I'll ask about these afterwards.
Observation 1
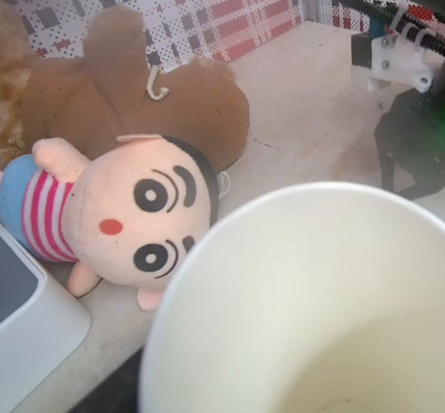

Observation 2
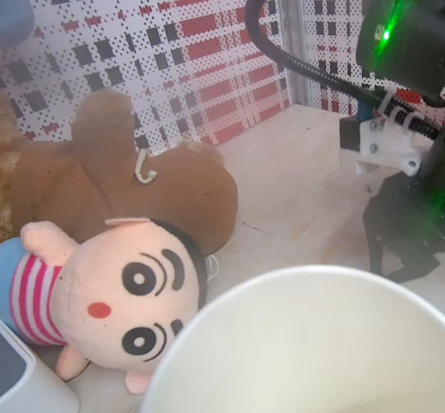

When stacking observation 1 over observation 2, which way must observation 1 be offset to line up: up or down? Down.
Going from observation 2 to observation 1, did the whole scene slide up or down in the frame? Up.
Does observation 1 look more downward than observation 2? Yes.
